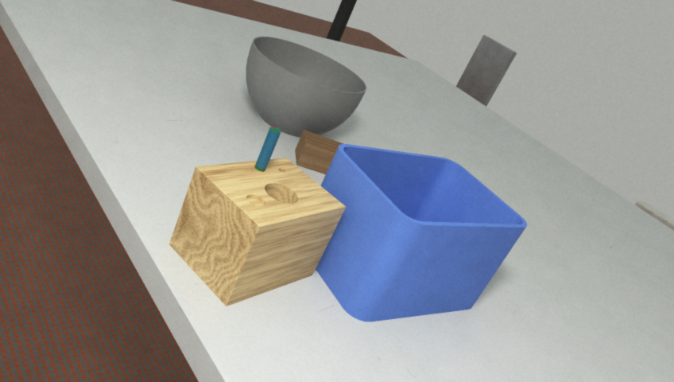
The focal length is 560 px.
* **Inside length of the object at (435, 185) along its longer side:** 16.1 cm
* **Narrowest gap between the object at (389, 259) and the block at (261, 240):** 0.8 cm
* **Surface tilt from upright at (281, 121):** 38°
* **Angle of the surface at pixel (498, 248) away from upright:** 0°
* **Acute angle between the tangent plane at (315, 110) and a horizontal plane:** 78°
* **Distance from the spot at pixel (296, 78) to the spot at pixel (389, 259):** 32.1 cm
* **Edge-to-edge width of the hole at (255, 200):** 1.5 cm
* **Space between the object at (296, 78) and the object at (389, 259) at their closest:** 17.4 cm
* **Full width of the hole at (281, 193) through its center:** 2.8 cm
